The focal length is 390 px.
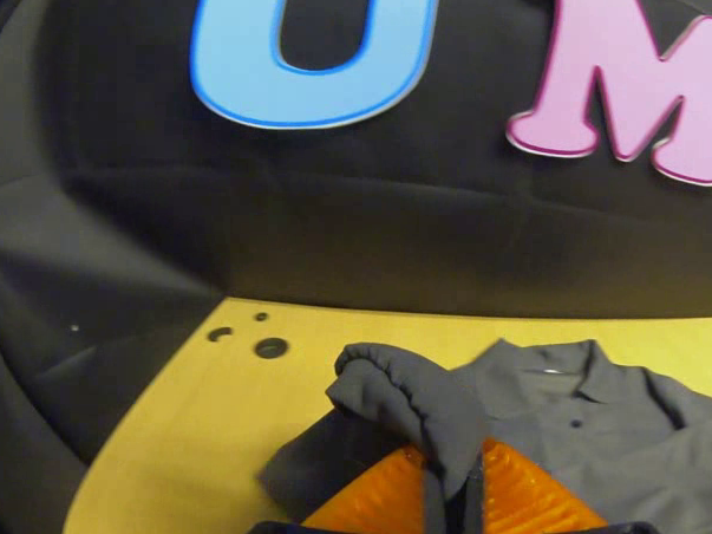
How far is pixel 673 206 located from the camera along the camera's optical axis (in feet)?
1.33

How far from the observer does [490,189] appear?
457 millimetres

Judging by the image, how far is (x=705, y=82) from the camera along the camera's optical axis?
0.919 feet

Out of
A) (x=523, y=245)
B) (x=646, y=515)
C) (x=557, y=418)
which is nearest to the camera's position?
(x=646, y=515)

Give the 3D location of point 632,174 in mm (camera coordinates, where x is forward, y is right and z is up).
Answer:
(397, 364, 150)

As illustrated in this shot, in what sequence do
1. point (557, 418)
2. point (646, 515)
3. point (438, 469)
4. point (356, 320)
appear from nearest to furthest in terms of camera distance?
point (438, 469) → point (646, 515) → point (557, 418) → point (356, 320)

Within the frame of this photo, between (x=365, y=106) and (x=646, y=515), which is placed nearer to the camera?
(x=646, y=515)

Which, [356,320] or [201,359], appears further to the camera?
[356,320]

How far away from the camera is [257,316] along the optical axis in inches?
24.87

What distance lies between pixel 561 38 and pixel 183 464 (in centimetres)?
68.5

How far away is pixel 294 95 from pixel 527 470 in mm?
450

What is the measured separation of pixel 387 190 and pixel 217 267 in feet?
1.07

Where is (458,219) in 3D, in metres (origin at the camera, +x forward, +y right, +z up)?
(0.493, 0.137, 0.074)

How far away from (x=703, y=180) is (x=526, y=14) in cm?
37.4

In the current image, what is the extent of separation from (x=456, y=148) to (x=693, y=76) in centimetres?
35.7

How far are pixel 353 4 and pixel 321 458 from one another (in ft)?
1.55

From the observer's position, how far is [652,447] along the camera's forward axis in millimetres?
286

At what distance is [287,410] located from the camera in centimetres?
42.8

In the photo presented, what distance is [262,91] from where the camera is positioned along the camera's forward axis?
0.40 meters

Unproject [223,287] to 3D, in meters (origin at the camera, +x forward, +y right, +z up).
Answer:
(0.645, -0.238, -0.040)

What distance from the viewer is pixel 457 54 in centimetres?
35.8

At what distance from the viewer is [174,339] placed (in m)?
0.65

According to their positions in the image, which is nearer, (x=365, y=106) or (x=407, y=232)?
(x=365, y=106)
